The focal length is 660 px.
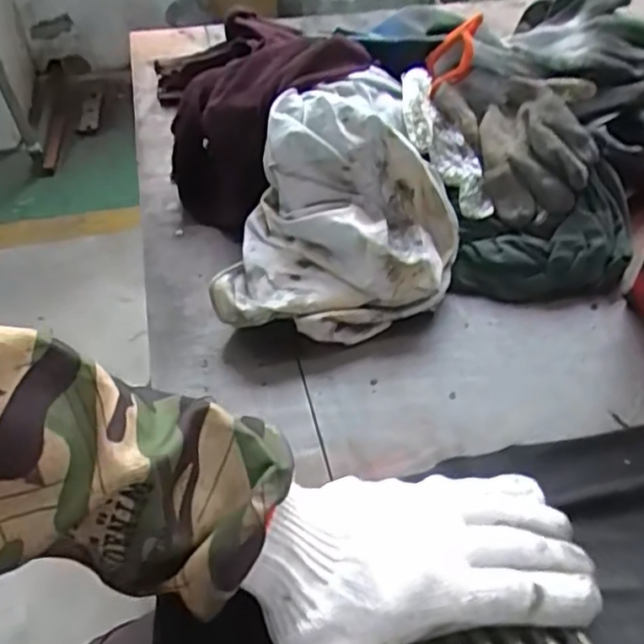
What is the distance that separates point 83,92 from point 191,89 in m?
1.681

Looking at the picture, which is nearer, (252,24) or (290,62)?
(290,62)

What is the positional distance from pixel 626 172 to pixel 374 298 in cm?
28.2

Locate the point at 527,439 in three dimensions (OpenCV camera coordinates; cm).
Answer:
(13.3, 7.6, 42.7)

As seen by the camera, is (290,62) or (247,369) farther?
(290,62)

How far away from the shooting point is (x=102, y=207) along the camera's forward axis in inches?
67.95

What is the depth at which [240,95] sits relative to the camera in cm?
58.9

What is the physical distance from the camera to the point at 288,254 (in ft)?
1.676

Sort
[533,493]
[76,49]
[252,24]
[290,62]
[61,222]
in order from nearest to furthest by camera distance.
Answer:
[533,493]
[290,62]
[252,24]
[61,222]
[76,49]

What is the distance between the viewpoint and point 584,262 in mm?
525

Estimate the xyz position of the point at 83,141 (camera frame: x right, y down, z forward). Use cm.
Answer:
(-66.1, -50.2, 183.6)

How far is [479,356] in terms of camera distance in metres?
0.483

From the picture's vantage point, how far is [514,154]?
570 millimetres

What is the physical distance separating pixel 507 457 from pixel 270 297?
0.644 feet

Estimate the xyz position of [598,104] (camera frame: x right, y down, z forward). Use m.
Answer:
(0.257, -0.201, 0.612)

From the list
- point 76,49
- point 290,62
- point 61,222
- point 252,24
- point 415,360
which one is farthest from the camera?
point 76,49

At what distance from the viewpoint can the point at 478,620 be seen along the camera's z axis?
318 mm

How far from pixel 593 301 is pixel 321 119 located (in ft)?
0.852

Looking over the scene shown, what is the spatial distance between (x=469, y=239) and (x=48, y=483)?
1.269 ft

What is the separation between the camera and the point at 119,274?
1.514 metres

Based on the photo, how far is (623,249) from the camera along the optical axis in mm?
537

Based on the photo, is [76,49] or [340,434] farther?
[76,49]

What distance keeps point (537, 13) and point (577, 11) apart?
5.6 centimetres
